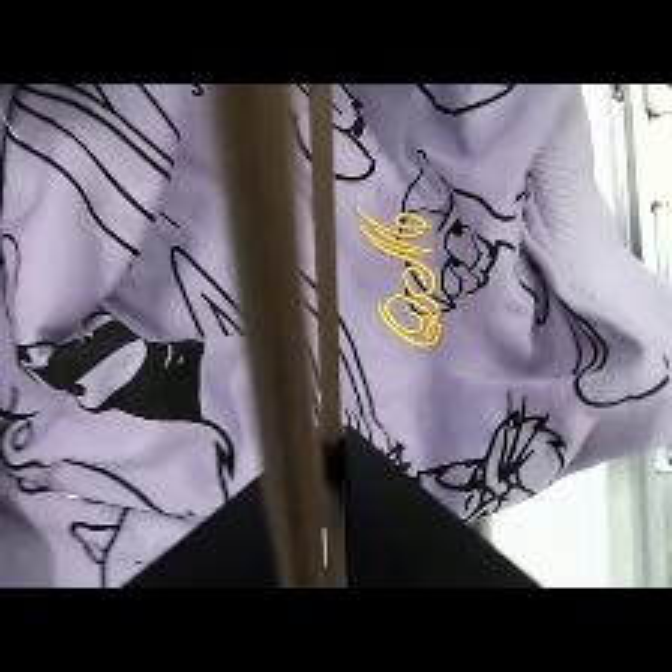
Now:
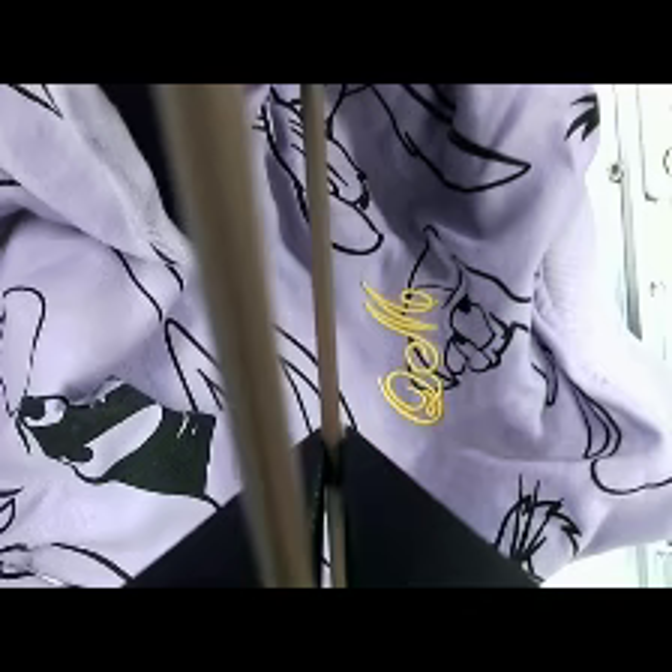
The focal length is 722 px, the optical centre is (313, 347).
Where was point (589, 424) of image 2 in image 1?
[579, 341]
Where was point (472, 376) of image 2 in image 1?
[466, 297]
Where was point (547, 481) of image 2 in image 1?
[534, 397]
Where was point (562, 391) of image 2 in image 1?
[553, 310]
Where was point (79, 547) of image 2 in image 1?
[88, 463]
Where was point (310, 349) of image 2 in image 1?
[310, 276]
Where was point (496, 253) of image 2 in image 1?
[480, 173]
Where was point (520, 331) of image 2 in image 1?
[505, 250]
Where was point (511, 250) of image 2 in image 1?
[495, 169]
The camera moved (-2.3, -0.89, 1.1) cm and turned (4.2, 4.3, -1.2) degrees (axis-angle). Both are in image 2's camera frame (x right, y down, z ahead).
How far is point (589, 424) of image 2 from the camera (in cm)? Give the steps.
In image 1: (579, 341)
Lens distortion: small
Corrected for the turn = (579, 341) rotated by (-4.2, -4.3, 1.2) degrees = (519, 398)
Parallax in x = 519 − 589 = -70 px
Pixels from centre = 519 − 313 = 206 px
Depth = (focal length × move right − pixels from centre × move ahead) ÷ parallax = (722 × (-2.3) − 206 × 1.1) ÷ (-70) = (-1660.6 − 226.6) ÷ (-70) = -1887.2 ÷ (-70) = 27.0 cm
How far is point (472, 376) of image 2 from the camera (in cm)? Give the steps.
In image 1: (466, 297)
Lens distortion: small
Corrected for the turn = (466, 297) rotated by (-4.2, -4.3, 1.2) degrees = (410, 353)
Parallax in x = 410 − 472 = -62 px
Pixels from centre = 410 − 313 = 97 px
Depth = (focal length × move right − pixels from centre × move ahead) ÷ parallax = (722 × (-2.3) − 97 × 1.1) ÷ (-62) = (-1660.6 − 106.7) ÷ (-62) = -1767.3 ÷ (-62) = 28.5 cm
